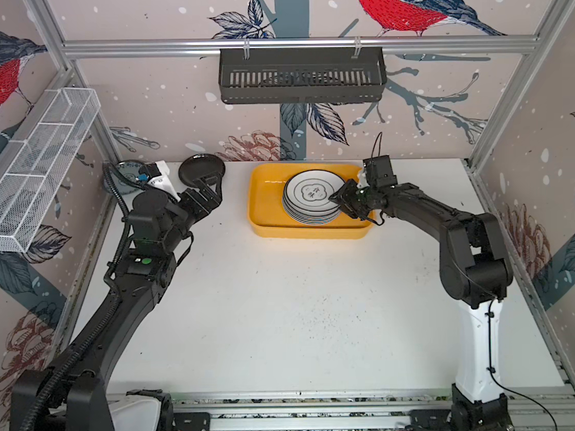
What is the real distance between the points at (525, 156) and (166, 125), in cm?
102.4
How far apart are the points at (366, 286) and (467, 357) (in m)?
0.329
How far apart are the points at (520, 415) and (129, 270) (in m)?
0.832
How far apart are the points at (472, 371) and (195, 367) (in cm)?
55.5
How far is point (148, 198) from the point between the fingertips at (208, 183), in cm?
20.1
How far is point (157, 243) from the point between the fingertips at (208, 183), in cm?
22.4
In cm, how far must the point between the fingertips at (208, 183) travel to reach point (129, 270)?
27.0
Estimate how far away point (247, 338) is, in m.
0.875
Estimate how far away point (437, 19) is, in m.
0.923
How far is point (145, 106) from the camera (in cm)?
109.7
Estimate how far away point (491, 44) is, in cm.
94.2
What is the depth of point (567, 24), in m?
0.878
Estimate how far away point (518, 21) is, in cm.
92.1
